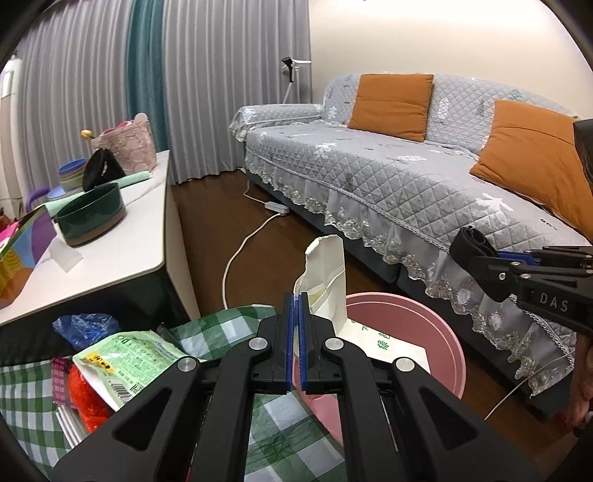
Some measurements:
Input: What's the distance from my viewpoint to the grey sofa @ (388, 177)?
Output: 21.3 inches
Input: What distance is the green snack packet @ (126, 356) from the camera at?
Output: 5.7 inches
Input: Camera-wise, the spot at pixel (149, 100) or the torn white paper bag @ (326, 281), which is closer?
Output: the torn white paper bag @ (326, 281)
